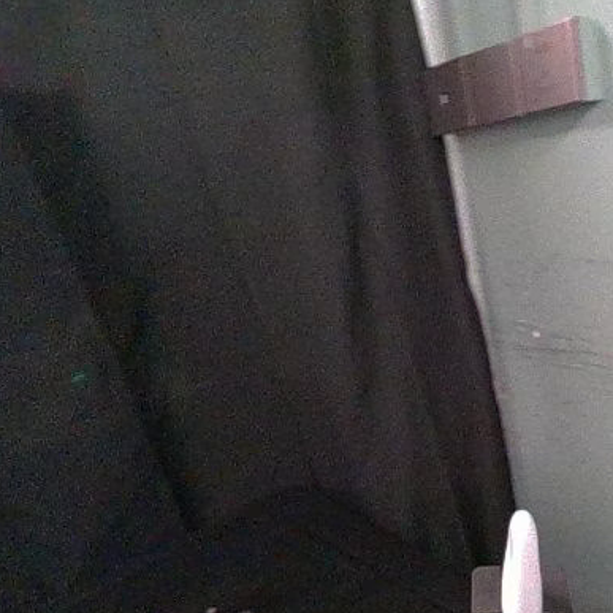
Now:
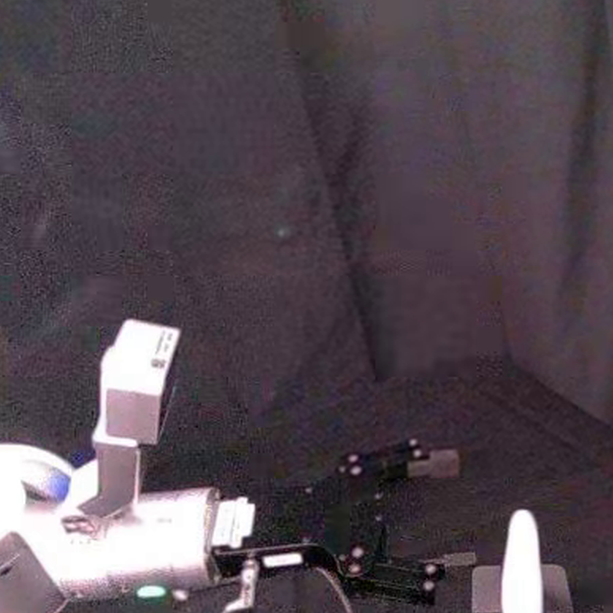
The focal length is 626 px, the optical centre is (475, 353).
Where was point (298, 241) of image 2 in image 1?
[88, 410]
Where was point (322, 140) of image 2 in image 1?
[105, 315]
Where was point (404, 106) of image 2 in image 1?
[185, 276]
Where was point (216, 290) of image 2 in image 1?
out of view
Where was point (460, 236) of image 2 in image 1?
[254, 382]
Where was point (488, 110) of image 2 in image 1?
[267, 271]
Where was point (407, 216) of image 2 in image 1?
[200, 371]
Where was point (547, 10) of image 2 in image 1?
[309, 186]
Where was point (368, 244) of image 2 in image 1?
[162, 402]
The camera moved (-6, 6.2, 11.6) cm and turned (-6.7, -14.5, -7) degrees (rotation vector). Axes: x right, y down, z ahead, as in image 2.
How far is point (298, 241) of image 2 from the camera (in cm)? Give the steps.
In image 1: (88, 410)
Lens distortion: small
Without the rotation = (88, 410) rotated by (6.7, 14.5, 7) degrees = (281, 301)
Disparity in y = 301 − 241 = 60 px
Pixels from centre = 301 − 353 = -52 px
Depth = (focal length × move down − pixels from centre × move ahead) / disparity = (626 × 6.2 − (-52) × 11.6) / 60 = (3881.2 − (-603.2)) / 60 = 4484.4 / 60 = 74.7 cm
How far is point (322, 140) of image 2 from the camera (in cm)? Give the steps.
In image 1: (105, 315)
Lens distortion: small
Without the rotation = (105, 315) rotated by (6.7, 14.5, 7) degrees = (301, 216)
Disparity in y = 216 − 140 = 76 px
Pixels from centre = 216 − 353 = -137 px
Depth = (focal length × move down − pixels from centre × move ahead) / disparity = (626 × 6.2 − (-137) × 11.6) / 76 = (3881.2 − (-1589.2)) / 76 = 5470.4 / 76 = 72.0 cm
